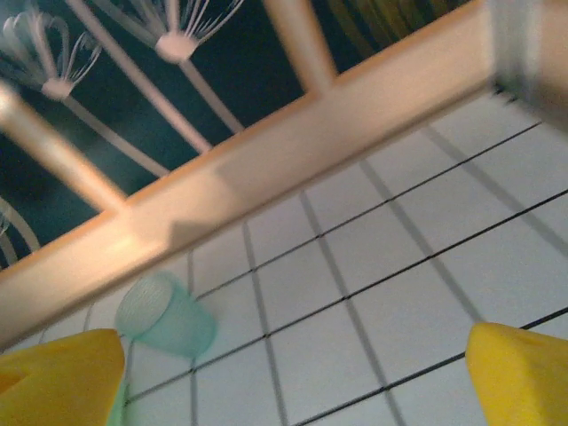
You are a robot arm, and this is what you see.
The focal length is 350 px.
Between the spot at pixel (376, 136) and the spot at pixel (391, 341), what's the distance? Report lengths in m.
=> 0.317
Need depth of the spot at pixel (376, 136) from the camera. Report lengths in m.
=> 0.533
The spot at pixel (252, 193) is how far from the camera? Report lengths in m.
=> 0.552
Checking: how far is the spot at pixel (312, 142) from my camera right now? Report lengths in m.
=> 0.521
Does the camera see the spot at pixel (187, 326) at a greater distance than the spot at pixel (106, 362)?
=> Yes.
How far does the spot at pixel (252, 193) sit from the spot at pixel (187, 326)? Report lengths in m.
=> 0.240
